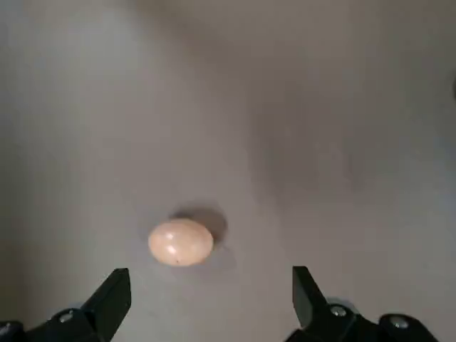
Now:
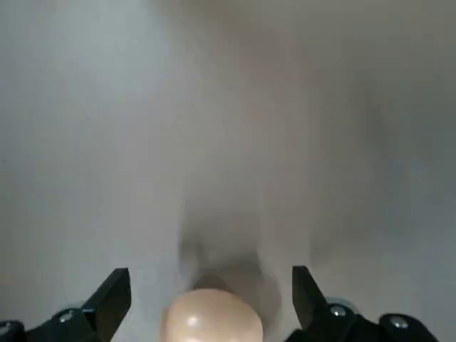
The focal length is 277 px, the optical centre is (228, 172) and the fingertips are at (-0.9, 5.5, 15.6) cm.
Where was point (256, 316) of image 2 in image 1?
[208, 232]
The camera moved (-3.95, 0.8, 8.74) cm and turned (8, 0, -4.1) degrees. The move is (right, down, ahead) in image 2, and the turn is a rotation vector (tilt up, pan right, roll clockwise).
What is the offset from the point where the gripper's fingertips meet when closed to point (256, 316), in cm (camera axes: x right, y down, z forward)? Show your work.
Same point in image 1: (208, 232)
Lens distortion: small
With the camera's turn undone = (208, 232) rotated by (-8, 0, 4.1) degrees = (201, 272)
Parallax in x = 201 - 256 = -55 px
Pixels from centre = 201 - 228 = -27 px
Depth = (focal length * move right - pixels from centre * move ahead) / parallax = (277 * (-3.95) - (-27) * 8.74) / (-55) = (-1094.15 - (-235.98)) / (-55) = -858.17 / (-55) = 15.6 cm
Right of the camera = (x - centre x) * depth / focal length = (256 - 228) * 15.6 / 277 = 1.6 cm
Down from the camera = (y - centre y) * depth / focal length = (316 - 172) * 15.6 / 277 = 8.1 cm
From the fingertips = (right, down, depth) - fingertips = (1.6, 8.1, 15.6) - (-0.9, 5.5, 15.6) = (2.5, 2.6, 0.0) cm
Between the fingers? no
